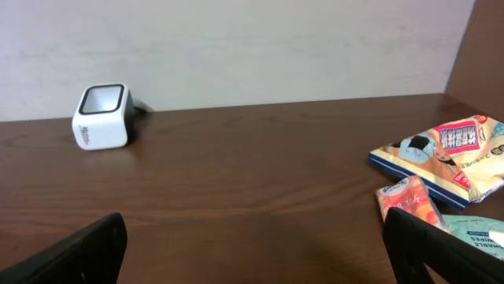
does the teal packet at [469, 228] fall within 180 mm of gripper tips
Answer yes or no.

no

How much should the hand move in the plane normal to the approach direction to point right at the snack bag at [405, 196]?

right: 182 mm, down: 112 mm

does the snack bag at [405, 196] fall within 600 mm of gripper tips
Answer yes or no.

yes

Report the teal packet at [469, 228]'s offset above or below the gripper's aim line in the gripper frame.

down: 121 mm

